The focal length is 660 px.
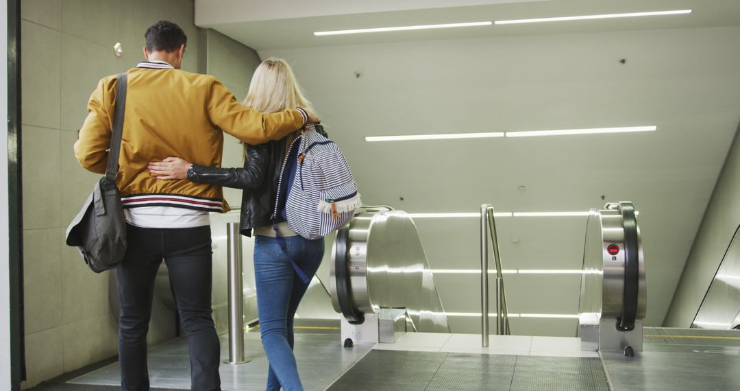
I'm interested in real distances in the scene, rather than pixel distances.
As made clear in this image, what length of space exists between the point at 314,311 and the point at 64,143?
11.0 feet

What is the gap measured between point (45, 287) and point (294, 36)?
3548mm

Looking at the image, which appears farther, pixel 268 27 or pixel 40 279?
pixel 268 27

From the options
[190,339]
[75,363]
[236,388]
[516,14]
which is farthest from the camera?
[516,14]

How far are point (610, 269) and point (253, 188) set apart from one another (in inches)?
111

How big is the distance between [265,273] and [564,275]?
788cm

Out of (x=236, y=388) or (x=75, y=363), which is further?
(x=75, y=363)

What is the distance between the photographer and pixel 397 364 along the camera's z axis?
4199 mm

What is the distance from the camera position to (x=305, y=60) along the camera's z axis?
7.29 metres

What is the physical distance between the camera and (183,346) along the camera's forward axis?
5.13 meters

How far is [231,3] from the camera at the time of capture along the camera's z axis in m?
6.03

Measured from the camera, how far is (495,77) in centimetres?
723

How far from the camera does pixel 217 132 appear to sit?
8.58ft

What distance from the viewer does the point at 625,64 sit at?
6.95 meters

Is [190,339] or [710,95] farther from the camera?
[710,95]

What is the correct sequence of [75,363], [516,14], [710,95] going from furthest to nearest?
[710,95], [516,14], [75,363]

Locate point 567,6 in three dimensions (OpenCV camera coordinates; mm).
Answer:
(1716, -1638, 5719)

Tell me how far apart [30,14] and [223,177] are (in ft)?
7.95

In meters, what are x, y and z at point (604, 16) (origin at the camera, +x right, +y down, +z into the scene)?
(2.15, -1.64, 6.04)

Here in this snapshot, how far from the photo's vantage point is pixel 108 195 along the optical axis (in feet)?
7.82

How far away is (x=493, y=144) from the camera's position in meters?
8.00

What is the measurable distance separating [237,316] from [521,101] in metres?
4.48

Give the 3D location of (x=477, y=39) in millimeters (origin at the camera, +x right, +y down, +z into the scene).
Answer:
(1117, -1624, 6863)
